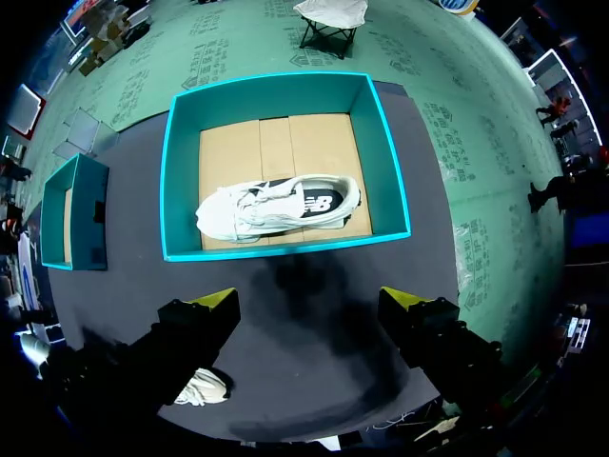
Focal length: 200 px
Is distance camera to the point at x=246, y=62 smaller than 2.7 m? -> Yes
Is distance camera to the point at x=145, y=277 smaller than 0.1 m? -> No
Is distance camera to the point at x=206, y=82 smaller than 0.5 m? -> No
